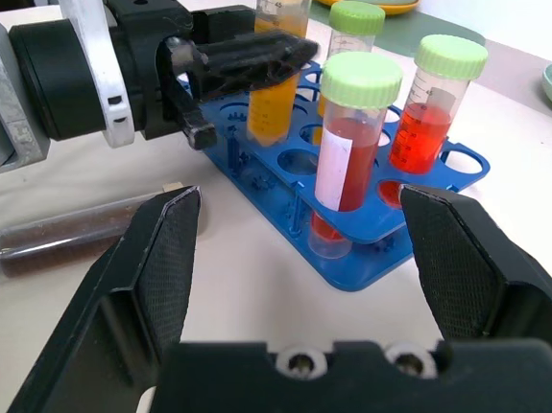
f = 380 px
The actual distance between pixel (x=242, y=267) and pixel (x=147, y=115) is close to 99 mm.
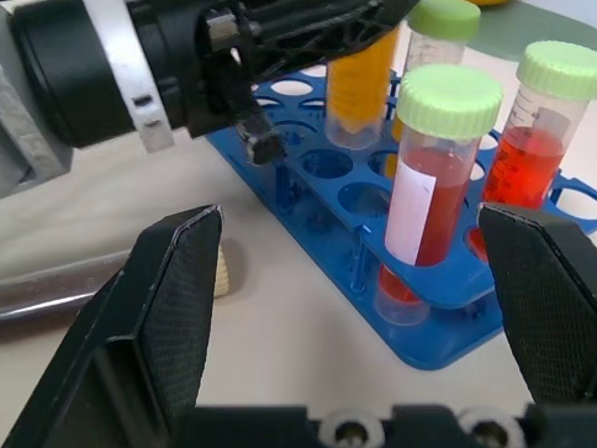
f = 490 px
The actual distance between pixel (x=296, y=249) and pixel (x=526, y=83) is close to 133 mm.
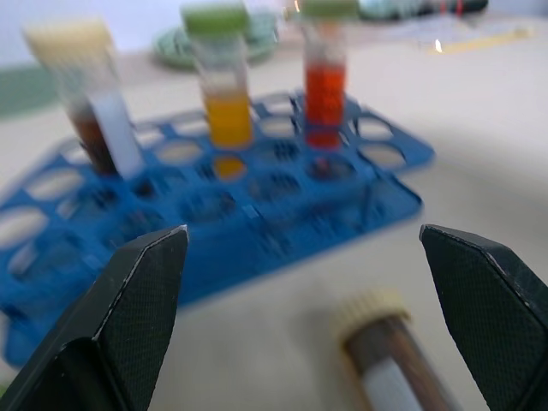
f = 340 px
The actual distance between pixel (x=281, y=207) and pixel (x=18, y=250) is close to 121 mm.
